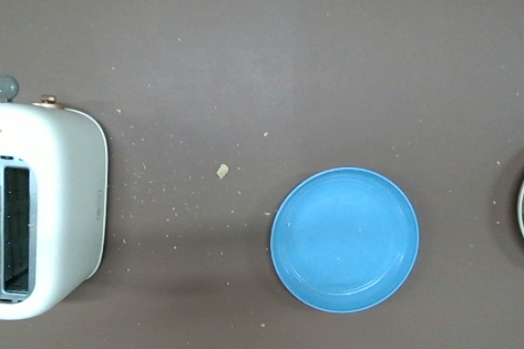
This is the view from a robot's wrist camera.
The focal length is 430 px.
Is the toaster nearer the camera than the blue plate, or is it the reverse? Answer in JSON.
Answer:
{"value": "toaster"}
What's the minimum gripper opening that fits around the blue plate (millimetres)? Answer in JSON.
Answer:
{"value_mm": 197}
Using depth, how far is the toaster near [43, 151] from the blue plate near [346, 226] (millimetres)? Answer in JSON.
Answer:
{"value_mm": 386}
